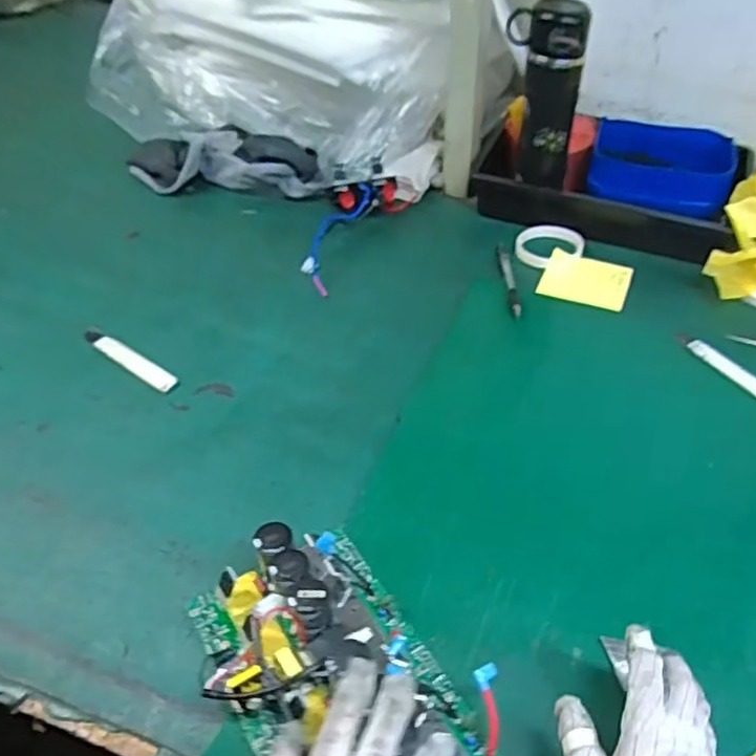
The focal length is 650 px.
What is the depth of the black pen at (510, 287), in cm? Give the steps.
Opposite edges: (501, 245), (517, 319)
True span across the view: about 9.4 cm
Span in the image = sqrt((517 - 501)^2 + (319 - 245)^2) = 76 px
Distance from the camera = focal length * true span / span in the image = 650 * 9.4 / 76 = 80.4 cm
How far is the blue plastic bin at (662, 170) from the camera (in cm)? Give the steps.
Opposite edges: (593, 150), (734, 182)
True span across the view: about 20.9 cm
Span in the image = sqrt((734 - 593)^2 + (182 - 150)^2) = 145 px
Distance from the camera = focal length * true span / span in the image = 650 * 20.9 / 145 = 93.7 cm
